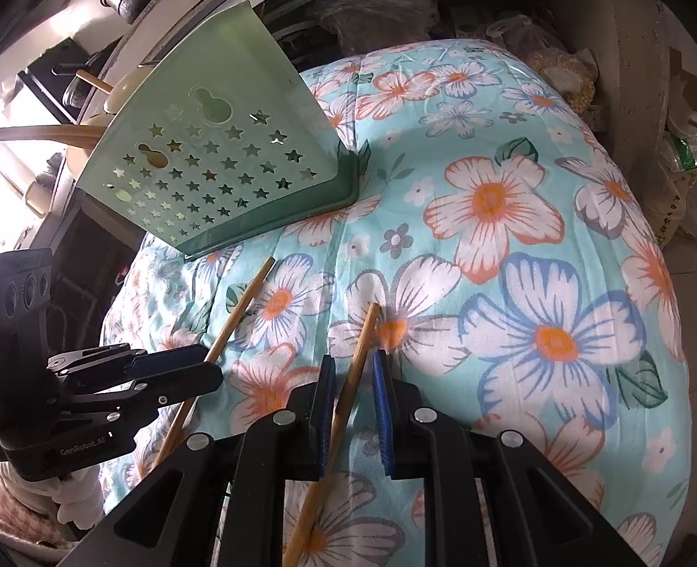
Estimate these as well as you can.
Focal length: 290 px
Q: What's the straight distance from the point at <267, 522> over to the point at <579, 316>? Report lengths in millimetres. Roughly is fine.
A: Best guess: 116 millimetres.
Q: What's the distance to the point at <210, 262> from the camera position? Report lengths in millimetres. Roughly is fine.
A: That's 221 millimetres.
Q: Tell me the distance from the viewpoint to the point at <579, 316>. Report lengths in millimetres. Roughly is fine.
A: That's 80 millimetres.
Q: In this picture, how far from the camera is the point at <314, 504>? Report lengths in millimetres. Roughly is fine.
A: Approximately 92 millimetres.
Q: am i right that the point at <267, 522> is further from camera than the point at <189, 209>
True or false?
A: false
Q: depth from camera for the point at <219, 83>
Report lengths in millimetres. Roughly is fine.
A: 101 millimetres, roughly.
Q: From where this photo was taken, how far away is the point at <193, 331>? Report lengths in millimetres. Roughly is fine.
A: Close to 187 millimetres.
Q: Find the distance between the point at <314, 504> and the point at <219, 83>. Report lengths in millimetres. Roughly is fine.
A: My estimate is 193 millimetres.
